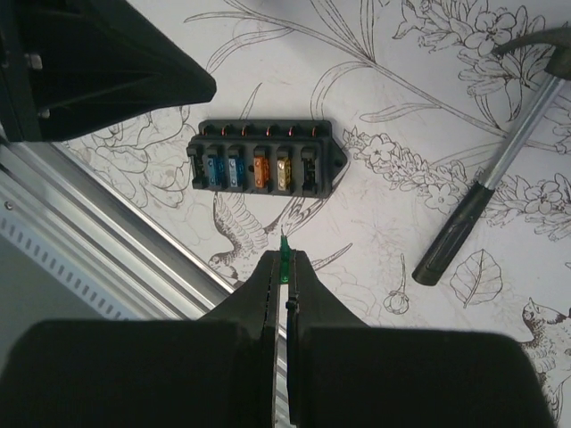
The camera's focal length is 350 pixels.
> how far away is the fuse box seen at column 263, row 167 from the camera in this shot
0.220 metres
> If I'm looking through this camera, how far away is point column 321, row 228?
0.265 metres
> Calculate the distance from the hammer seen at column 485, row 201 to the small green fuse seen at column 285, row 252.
0.142 metres
